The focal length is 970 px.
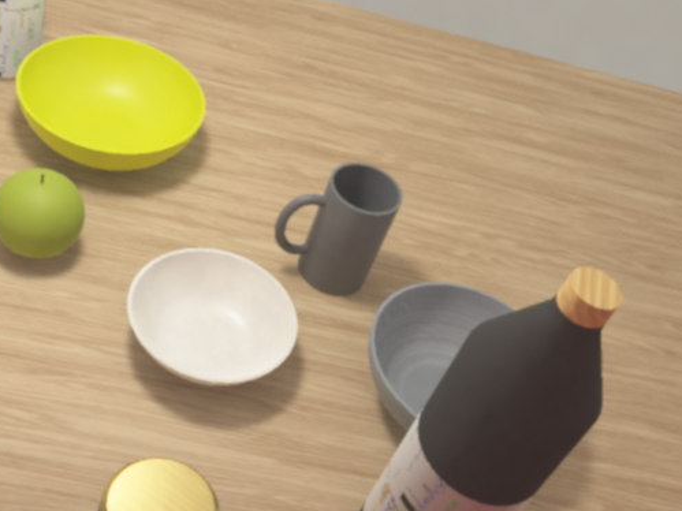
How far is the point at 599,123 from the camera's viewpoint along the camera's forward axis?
4.123ft

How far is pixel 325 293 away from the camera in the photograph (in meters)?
0.91

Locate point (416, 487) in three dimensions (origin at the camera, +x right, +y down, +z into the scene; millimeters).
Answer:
(48, 149, 629)

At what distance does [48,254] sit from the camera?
809 mm

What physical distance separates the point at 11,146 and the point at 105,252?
157mm

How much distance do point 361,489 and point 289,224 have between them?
0.962 feet

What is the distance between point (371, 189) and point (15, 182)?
0.32m

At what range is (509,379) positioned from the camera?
1.806ft

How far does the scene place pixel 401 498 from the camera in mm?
646

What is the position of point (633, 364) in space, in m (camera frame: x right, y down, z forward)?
(0.284, 0.106, 0.965)

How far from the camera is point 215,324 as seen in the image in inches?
32.91

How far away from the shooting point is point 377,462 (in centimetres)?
79.3

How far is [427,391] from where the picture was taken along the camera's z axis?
0.86 m
